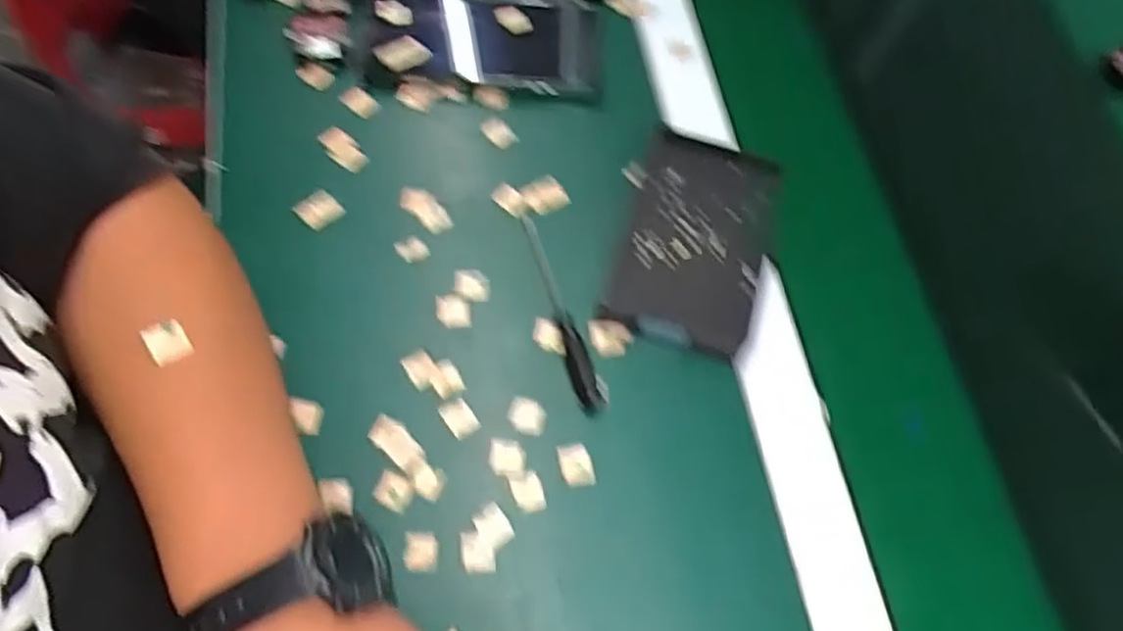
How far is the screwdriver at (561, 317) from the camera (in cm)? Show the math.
Edge pixels: (518, 219), (600, 412)
True size across the line of sight ≈ 12.5 cm
Size in the image = √((600 − 518)² + (412 − 219)²) = 210 px
Focal length ≈ 750 px
Distance = focal length × true size / size in the image = 750 × 12.5 / 210 = 44.6 cm
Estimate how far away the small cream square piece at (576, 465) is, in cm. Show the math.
Edge pixels: (570, 444), (581, 486)
True size across the line of sight ≈ 2.4 cm
Size in the image = √((581 − 570)² + (486 − 444)²) = 43 px
Distance = focal length × true size / size in the image = 750 × 2.4 / 43 = 41.9 cm
